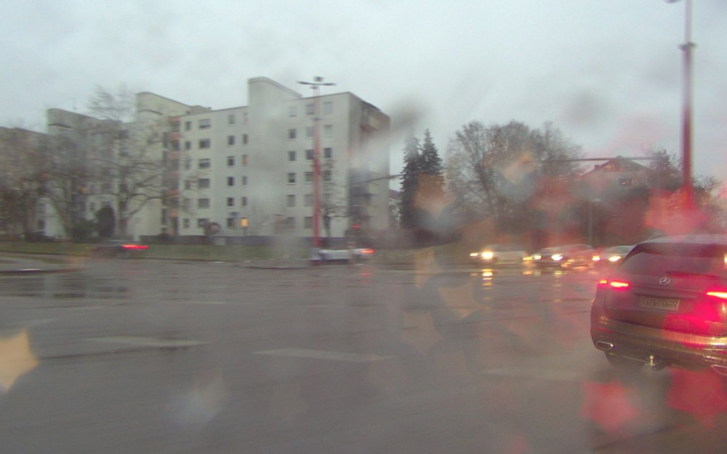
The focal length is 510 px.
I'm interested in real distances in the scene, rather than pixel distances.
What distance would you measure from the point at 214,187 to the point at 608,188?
2758 inches

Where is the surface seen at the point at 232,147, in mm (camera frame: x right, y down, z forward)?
(-18168, -10622, 69533)

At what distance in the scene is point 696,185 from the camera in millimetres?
24173

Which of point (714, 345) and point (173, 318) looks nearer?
point (714, 345)

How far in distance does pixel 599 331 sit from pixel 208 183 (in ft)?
232

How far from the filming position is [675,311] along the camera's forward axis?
4590mm

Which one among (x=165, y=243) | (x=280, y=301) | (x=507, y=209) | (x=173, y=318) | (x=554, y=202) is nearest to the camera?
(x=173, y=318)

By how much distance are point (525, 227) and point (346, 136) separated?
23206 mm

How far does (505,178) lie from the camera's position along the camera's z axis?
51.7 meters

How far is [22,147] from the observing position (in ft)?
151

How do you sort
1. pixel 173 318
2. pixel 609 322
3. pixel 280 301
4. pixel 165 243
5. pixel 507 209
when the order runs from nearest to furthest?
pixel 609 322 < pixel 173 318 < pixel 280 301 < pixel 507 209 < pixel 165 243

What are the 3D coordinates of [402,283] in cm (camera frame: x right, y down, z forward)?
(119, 168, 1567)

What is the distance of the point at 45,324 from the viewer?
7605 mm

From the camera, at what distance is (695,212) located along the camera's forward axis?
2409cm

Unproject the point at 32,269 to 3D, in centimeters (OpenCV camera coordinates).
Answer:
(-1583, 194, 2320)

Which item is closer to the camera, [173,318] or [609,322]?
[609,322]

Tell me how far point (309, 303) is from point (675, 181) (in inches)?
810

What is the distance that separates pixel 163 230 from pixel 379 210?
1246 inches

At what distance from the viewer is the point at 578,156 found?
2543cm

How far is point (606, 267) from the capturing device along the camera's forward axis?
4.97 m

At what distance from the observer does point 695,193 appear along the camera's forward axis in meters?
24.1

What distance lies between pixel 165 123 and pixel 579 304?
78019 mm
